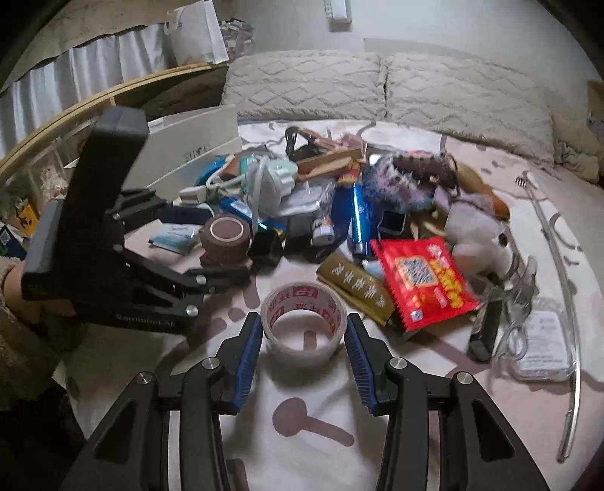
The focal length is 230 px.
1. Estimate the true distance between the spot at (x=261, y=80) and the spot at (x=426, y=375). Measure in millimetres. Number only.
980
2. distance camera the spot at (x=261, y=80)
Measure in millimetres. Number only.
688
3. Less than 200 mm between the lens and the spot at (x=292, y=447)? (Y/N)
Y
